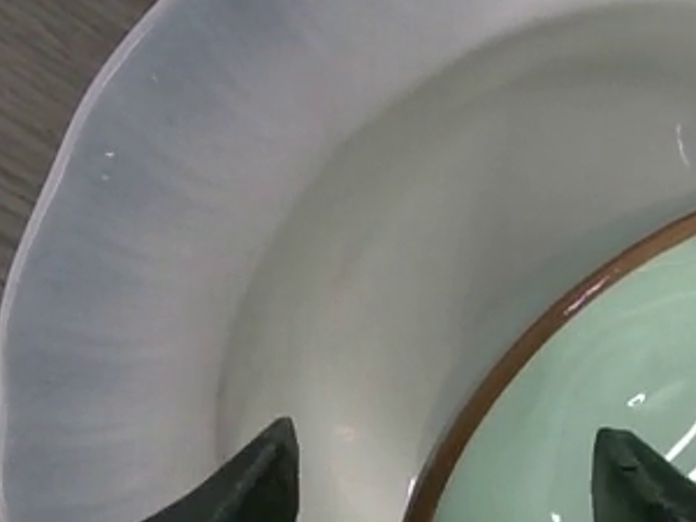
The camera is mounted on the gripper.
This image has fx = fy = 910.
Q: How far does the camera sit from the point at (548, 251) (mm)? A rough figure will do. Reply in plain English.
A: 184 mm, roughly.
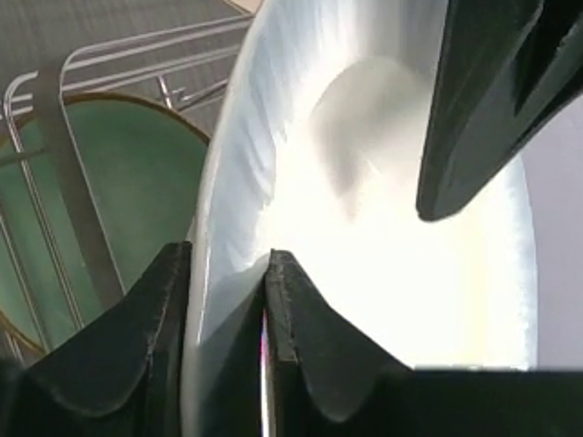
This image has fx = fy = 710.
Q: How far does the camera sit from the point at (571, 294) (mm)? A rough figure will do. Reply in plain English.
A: 803 mm, roughly.
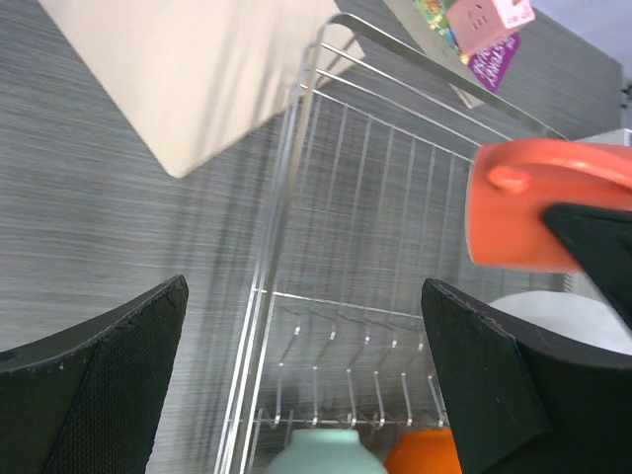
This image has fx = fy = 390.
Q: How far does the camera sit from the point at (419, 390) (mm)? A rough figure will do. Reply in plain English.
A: 434 mm, roughly.
